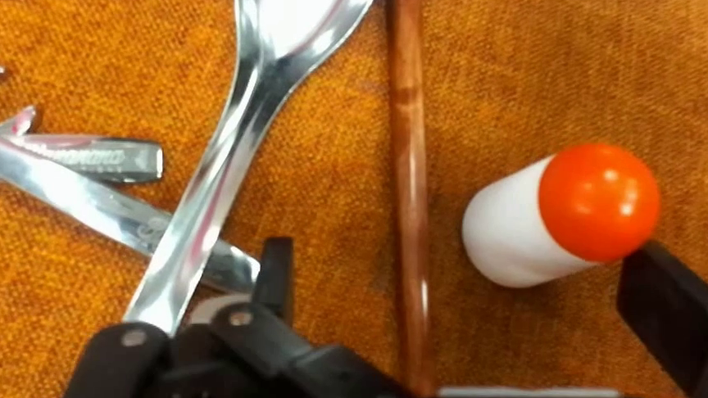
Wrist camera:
The range from the camera to the brown stick at (410, 151) is 0.192 m.
Ranking pixel (324, 217) and the bottle at (547, 217) by depth, the farther comes out as pixel (324, 217).
The camera sees the silver spoon at (262, 74) at a depth of 0.189 m.
